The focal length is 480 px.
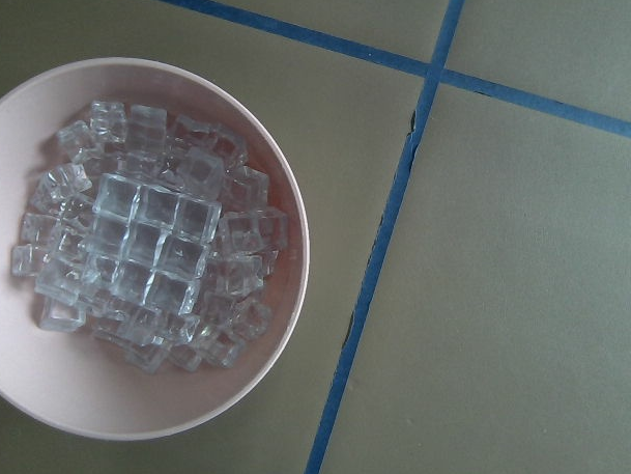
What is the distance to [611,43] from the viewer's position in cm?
32.9

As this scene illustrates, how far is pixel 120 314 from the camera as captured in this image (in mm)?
302

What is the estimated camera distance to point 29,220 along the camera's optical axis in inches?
11.95

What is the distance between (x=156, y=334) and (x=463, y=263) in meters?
0.212

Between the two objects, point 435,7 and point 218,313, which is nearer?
point 218,313

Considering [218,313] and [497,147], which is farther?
[497,147]

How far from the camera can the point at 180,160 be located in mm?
294

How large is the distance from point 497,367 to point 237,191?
0.723 ft

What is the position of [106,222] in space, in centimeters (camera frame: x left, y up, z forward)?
(12.8, 0.9, 29.3)

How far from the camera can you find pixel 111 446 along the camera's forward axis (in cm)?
35.2

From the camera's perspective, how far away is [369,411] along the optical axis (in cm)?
34.6

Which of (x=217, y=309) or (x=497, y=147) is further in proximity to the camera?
(x=497, y=147)

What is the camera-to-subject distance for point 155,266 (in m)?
0.294

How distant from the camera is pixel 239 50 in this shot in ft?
1.111

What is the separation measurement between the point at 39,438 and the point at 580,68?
0.471m

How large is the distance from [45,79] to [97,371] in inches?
6.96

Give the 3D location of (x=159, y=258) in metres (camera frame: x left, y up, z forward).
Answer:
(0.096, -0.013, 0.294)

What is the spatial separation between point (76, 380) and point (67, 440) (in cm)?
9.2

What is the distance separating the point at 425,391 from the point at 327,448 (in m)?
0.082

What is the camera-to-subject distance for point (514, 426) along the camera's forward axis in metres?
0.344

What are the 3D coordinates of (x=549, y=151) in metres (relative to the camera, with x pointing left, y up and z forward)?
(-0.164, 0.059, 0.334)
